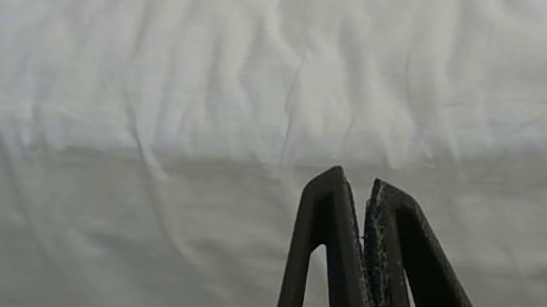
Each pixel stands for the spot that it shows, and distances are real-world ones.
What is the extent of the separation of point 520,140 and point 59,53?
0.24 m

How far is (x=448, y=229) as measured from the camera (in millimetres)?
318

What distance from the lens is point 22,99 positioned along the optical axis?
35.1 cm

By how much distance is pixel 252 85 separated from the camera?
0.34 meters

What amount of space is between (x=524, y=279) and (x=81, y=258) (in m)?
0.24

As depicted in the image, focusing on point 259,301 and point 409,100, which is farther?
point 259,301

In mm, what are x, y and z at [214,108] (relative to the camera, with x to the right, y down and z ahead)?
(-29, -21, 334)

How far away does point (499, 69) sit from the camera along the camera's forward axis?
1.036 feet

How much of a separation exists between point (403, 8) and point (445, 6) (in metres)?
0.02

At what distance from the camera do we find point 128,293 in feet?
1.22

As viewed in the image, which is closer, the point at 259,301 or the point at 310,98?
the point at 310,98

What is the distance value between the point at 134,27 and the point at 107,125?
0.06m

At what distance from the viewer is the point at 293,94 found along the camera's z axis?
0.33 m

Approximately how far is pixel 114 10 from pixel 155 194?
10.6 cm

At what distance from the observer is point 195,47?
35.5 centimetres

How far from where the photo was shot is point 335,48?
0.34 metres

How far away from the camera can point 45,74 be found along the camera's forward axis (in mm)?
354

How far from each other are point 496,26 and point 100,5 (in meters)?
0.21

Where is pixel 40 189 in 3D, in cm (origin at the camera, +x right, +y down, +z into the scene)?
(-12.2, 2.0, 35.4)

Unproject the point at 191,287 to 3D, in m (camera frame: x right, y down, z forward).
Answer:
(-0.046, 0.075, 0.363)

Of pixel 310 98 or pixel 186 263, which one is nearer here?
pixel 310 98
